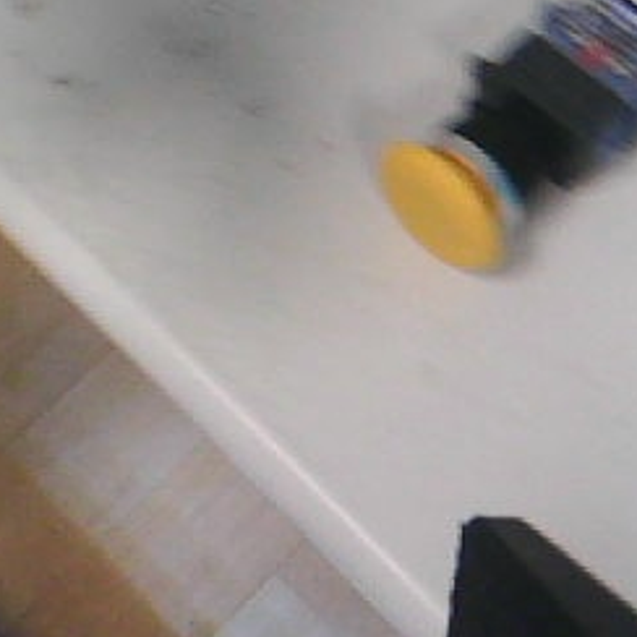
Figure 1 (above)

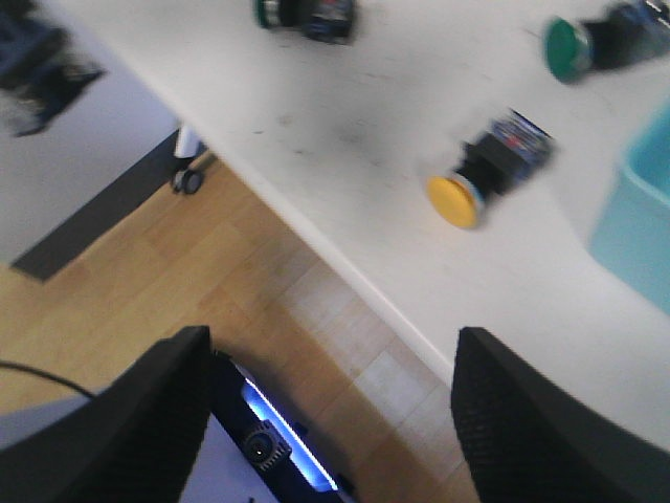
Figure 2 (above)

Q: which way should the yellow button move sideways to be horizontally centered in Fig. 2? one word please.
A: left
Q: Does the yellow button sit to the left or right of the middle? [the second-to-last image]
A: right
